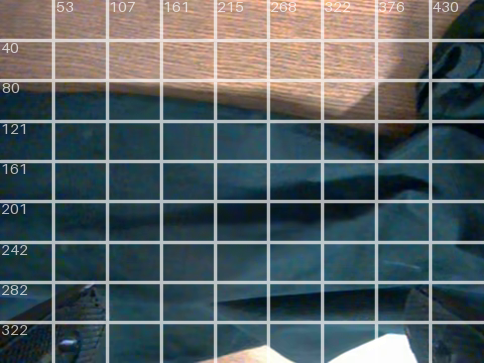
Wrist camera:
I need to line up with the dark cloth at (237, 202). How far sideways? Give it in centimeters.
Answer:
1.7 to the left
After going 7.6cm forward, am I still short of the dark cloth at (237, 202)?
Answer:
Yes.
